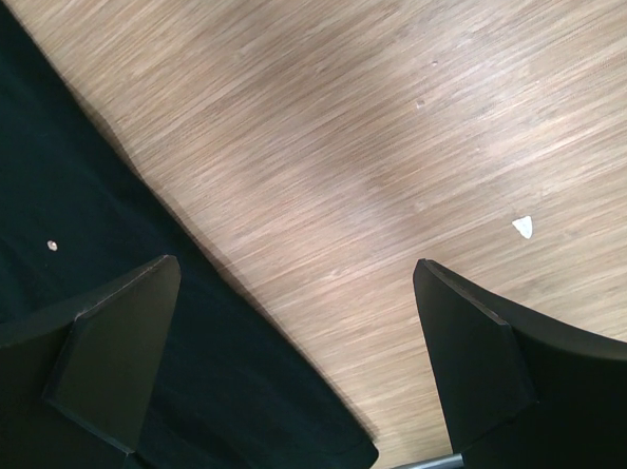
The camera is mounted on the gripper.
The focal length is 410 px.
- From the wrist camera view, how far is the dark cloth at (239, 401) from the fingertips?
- 197 millimeters
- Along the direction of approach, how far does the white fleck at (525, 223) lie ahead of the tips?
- 58 millimeters
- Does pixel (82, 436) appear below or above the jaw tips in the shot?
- below
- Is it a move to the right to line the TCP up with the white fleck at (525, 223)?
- yes
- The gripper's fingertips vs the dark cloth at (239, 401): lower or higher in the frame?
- higher
